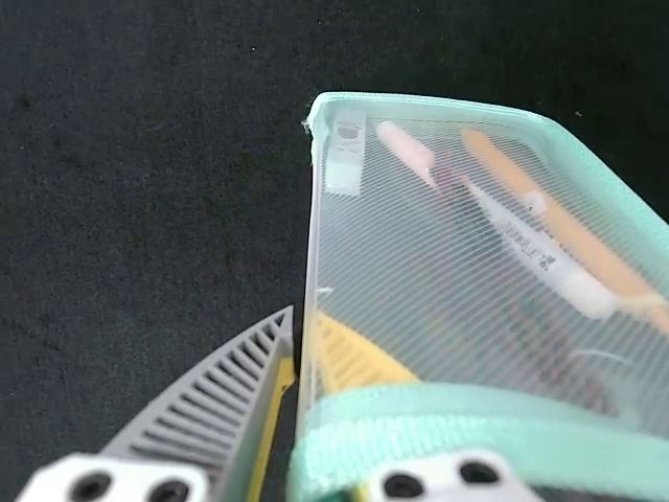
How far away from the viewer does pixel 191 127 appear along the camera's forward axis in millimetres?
240

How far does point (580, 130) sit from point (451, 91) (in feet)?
0.219

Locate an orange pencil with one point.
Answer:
(554,226)

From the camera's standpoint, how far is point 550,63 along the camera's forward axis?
8.98 inches

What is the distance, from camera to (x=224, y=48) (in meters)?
0.231

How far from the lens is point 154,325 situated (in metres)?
0.261

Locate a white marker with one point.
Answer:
(537, 257)

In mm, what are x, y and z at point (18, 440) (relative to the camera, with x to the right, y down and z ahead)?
(-176, 113, 275)

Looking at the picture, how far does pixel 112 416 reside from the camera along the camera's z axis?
27.2cm

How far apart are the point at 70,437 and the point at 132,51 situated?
0.707ft

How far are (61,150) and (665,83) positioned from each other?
301 mm

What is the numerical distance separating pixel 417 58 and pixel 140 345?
209mm

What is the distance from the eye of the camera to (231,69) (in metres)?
0.233

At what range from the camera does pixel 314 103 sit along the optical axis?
236mm

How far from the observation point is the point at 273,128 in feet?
0.778

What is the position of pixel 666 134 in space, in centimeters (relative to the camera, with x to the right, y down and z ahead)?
(17.0, -5.5, 23.5)

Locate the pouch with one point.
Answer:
[450, 272]
